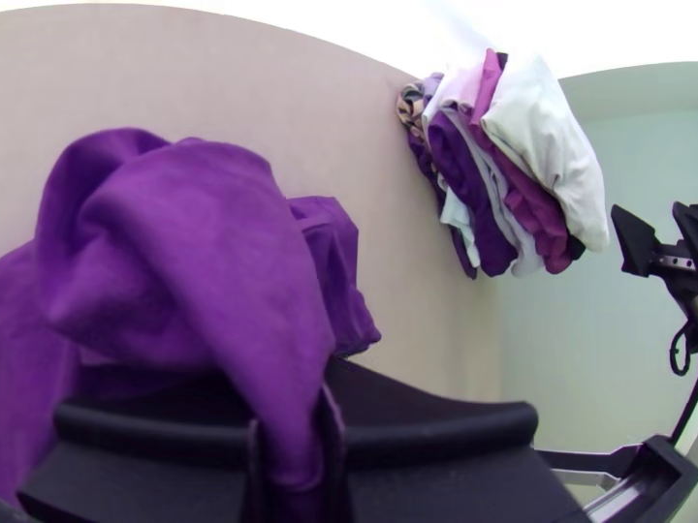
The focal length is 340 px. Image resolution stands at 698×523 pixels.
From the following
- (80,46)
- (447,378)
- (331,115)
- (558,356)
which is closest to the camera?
(80,46)

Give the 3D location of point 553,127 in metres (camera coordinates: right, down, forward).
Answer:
(0.250, -0.156, 0.322)

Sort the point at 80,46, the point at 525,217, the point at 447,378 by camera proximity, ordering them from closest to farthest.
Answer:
the point at 80,46, the point at 525,217, the point at 447,378

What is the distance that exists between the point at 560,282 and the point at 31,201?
3.089 ft

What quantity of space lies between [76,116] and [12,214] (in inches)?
3.20

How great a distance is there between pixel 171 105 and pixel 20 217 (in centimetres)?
14.0

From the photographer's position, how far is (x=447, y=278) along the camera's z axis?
50.8cm

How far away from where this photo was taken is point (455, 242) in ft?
1.735

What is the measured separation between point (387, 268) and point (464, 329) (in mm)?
256

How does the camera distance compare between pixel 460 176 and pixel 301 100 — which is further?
pixel 460 176

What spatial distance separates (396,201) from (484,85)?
0.621 feet

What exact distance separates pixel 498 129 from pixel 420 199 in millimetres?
162

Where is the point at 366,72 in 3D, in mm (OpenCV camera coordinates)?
(33, -254, 399)

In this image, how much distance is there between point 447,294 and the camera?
1.658 feet

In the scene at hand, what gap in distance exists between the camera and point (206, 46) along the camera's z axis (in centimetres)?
23.3

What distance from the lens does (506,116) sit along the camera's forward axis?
12.34 inches

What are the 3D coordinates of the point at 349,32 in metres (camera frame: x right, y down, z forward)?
(0.014, -0.310, 0.378)

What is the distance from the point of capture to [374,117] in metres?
0.399

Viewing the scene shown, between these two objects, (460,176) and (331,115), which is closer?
(331,115)

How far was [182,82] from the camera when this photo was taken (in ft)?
0.713

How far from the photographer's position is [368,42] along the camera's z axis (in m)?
0.408

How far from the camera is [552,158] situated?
335 millimetres

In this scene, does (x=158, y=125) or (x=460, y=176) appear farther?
(x=460, y=176)
